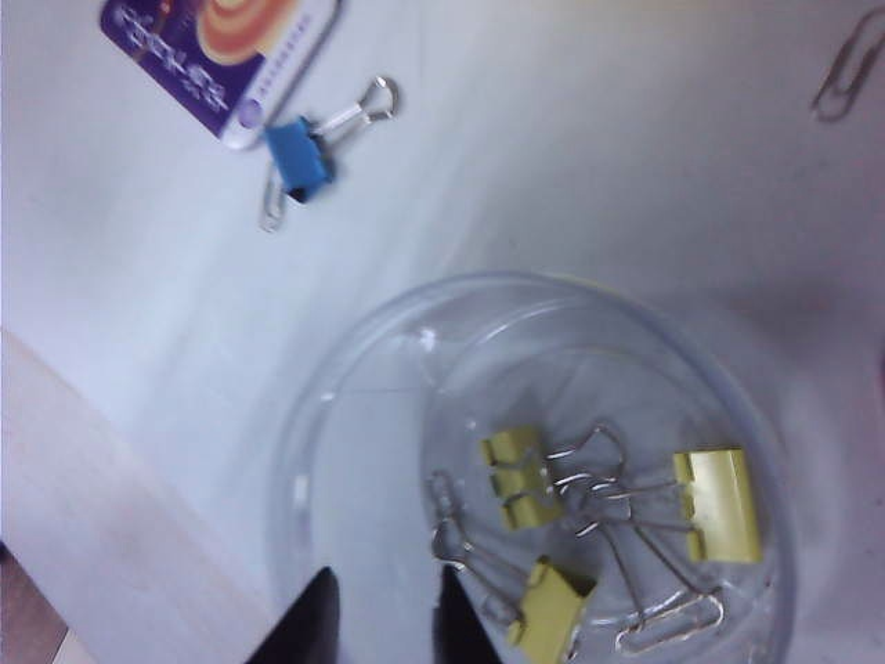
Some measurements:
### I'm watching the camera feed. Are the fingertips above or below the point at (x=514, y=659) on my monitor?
above

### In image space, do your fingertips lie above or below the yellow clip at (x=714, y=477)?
below

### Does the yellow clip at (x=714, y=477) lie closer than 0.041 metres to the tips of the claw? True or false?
false

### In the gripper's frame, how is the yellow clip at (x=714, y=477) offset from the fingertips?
right: 0.071 metres / down: 0.027 metres / forward: 0.049 metres

